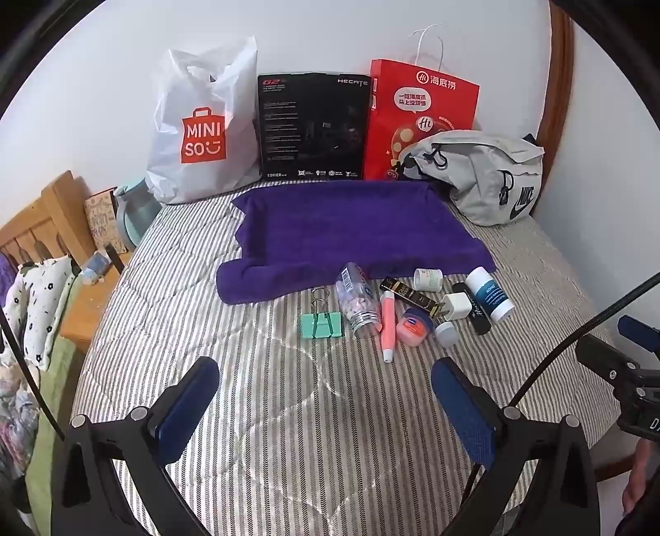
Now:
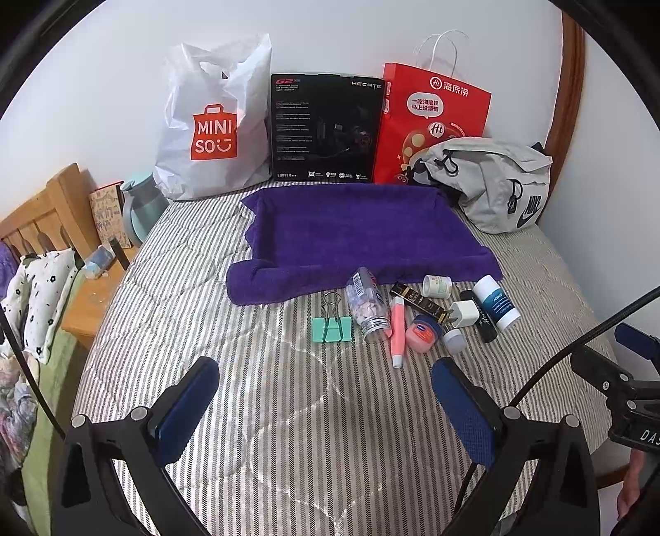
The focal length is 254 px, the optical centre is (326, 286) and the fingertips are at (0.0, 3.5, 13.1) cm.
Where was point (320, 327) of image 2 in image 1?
[309, 323]
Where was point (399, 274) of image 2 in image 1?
[389, 269]
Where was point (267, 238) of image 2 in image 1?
[257, 237]
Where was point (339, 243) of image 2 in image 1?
[329, 240]
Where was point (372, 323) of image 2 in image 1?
[362, 318]
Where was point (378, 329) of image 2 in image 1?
[368, 323]
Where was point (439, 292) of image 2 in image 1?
[430, 286]
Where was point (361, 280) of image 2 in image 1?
[350, 275]
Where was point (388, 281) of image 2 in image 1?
[378, 276]
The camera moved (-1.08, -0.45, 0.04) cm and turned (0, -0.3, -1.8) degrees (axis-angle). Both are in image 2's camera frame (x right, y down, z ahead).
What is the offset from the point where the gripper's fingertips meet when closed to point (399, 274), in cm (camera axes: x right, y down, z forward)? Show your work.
Same point in image 1: (389, 269)
Lens distortion: small
Without the rotation = (389, 269) rotated by (0, 0.3, 1.8) degrees = (391, 271)
Parallax in x = 391 - 399 = -8 px, too small to triangulate
Estimated depth ≈ 30.9 cm
Right of the camera ≈ 9.2 cm
Down from the camera ≈ -1.5 cm
Offset = (right, down, depth) - fingertips = (9.2, -1.5, 30.9) - (0.0, 3.5, 13.1) = (9.2, -5.0, 17.8) cm
If I closed now, would that point be between the fingertips? no
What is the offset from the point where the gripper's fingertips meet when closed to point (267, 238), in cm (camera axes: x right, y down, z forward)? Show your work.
Same point in image 1: (257, 237)
Lens distortion: small
Without the rotation = (257, 237) rotated by (0, 0.3, 1.8) degrees = (260, 235)
Parallax in x = 260 - 267 = -7 px, too small to triangulate
Estimated depth ≈ 34.1 cm
Right of the camera ≈ -8.1 cm
Down from the camera ≈ -6.7 cm
Offset = (right, down, depth) - fingertips = (-8.1, -6.7, 34.1) - (0.0, 3.5, 13.1) = (-8.1, -10.2, 21.0) cm
If I closed now, would that point be between the fingertips? no
